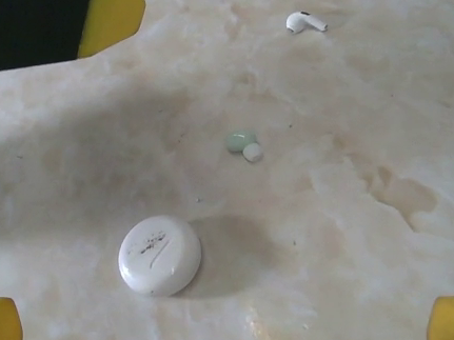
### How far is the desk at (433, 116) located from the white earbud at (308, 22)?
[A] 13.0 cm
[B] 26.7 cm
[A] 13.0 cm

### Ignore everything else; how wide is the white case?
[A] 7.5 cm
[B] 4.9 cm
[B] 4.9 cm

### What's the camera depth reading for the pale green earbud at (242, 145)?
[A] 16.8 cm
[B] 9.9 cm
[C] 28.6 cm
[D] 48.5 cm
[C] 28.6 cm

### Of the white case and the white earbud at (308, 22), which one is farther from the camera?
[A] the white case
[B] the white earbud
[B] the white earbud

